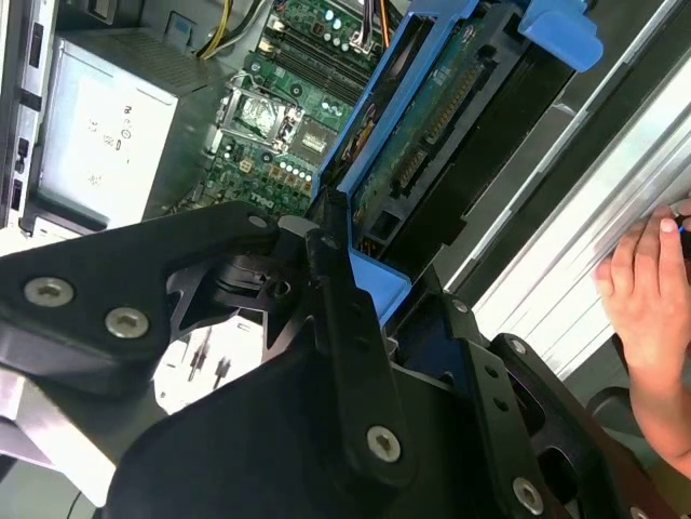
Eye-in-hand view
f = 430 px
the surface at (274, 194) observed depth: 46.5 centimetres.
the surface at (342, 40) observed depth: 38.1 centimetres.
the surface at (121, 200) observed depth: 32.3 centimetres.
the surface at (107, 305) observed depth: 6.7 centimetres.
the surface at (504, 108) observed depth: 11.1 centimetres.
